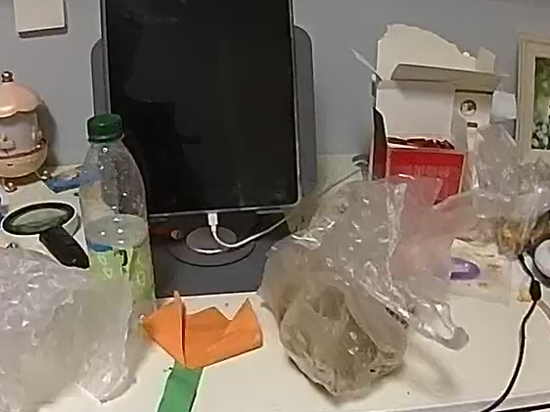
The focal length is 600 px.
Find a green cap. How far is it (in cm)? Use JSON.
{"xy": [104, 128], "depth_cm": 51.9}
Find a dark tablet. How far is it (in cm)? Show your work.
Location: (198, 76)
Edge pixels: (108, 80), (294, 69)
Span in pixels = sqrt((294 - 108)**2 + (80 - 69)**2) = 186 px
Real span ~ 21.3 cm
Depth = focal length * real span / span in pixels = 600 * 21.3 / 186 = 68.7 cm
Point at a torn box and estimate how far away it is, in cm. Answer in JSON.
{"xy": [423, 115], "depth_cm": 73.5}
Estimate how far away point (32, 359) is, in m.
0.475
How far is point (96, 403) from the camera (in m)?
0.530
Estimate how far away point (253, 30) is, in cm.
65.1
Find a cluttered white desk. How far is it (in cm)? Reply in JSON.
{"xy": [300, 409], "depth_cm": 52.4}
